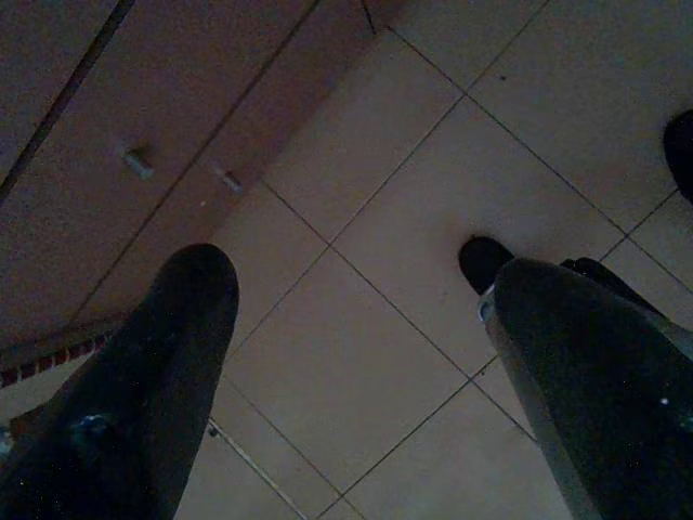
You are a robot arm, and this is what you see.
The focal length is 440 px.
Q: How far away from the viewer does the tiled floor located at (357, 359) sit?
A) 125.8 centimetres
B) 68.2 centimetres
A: B
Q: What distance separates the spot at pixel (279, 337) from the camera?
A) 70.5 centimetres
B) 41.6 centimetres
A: A
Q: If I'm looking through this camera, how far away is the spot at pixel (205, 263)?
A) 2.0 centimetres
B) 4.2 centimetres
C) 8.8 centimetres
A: C
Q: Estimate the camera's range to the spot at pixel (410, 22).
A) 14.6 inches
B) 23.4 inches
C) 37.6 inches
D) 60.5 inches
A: B
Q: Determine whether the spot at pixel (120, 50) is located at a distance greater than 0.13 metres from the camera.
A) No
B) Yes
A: B
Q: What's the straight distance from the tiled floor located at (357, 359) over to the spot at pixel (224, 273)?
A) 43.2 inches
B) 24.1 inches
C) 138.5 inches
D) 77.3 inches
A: B
